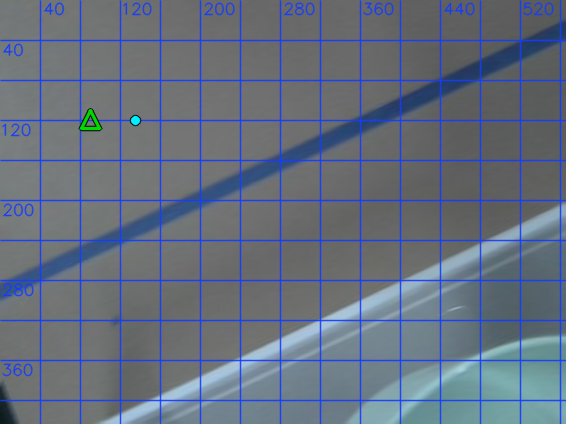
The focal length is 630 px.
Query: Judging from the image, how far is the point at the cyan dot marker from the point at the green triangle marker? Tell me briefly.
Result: Close to 2.7cm.
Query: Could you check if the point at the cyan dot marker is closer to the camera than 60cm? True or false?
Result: True.
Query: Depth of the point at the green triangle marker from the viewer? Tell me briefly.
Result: About 35.7cm.
